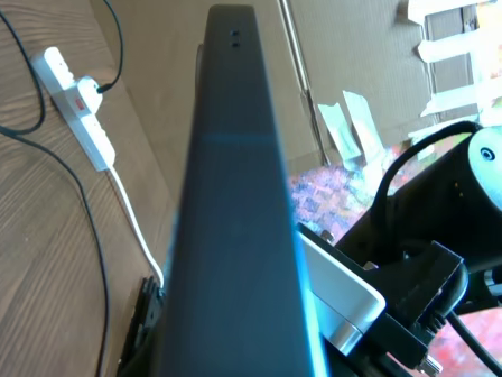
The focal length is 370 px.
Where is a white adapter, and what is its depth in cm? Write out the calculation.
Pixel: (75, 95)
Edges: (48, 48), (115, 158)
Size in pixels = sqrt((115 - 48)^2 + (158 - 48)^2) = 129 px
Physical size ≈ 20.2 cm
Depth = focal length * physical size / size in pixels = 370 * 20.2 / 129 = 57.9 cm
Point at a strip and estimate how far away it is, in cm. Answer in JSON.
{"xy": [332, 113], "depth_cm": 96.8}
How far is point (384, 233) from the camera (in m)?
0.208
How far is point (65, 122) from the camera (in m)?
0.562
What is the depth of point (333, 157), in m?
1.017
